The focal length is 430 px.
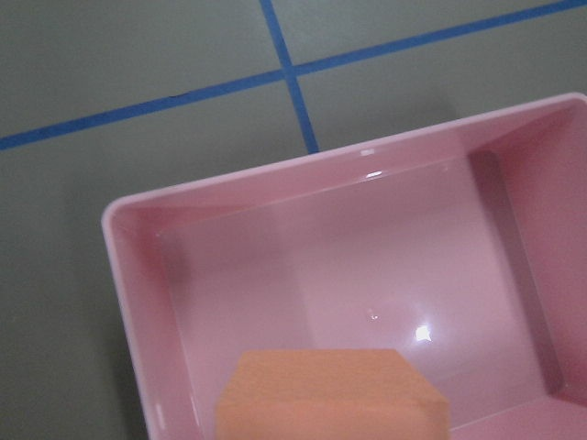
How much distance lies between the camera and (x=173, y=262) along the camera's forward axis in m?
0.339

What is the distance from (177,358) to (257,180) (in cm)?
14.7

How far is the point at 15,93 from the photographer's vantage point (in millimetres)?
339

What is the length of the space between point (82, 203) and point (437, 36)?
34.1 centimetres

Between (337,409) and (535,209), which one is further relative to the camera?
(535,209)

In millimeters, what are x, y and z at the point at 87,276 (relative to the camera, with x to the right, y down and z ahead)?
(-161, 43, 333)

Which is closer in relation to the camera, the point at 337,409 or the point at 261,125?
the point at 337,409

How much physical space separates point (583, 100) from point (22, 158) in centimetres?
41.6

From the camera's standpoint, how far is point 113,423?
1.067 feet

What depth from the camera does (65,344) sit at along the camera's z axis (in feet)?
1.072

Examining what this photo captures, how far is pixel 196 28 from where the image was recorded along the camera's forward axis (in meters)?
0.362

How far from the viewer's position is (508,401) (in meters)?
0.359

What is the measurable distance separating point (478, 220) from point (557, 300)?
0.091 m

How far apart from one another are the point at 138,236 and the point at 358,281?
0.577 feet

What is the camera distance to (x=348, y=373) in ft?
0.446

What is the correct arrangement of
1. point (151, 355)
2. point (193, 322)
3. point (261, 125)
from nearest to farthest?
point (151, 355) → point (193, 322) → point (261, 125)

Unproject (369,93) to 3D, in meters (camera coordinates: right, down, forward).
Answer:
(0.067, -0.114, 0.375)

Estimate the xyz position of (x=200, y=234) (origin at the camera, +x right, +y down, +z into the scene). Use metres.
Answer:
(-0.075, 0.010, 0.343)

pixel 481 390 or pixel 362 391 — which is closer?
pixel 362 391

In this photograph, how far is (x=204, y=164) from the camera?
1.156 feet

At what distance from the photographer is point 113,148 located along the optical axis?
1.131 feet

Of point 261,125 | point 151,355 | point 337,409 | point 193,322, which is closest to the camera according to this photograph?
point 337,409

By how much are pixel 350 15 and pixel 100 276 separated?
1.012 feet
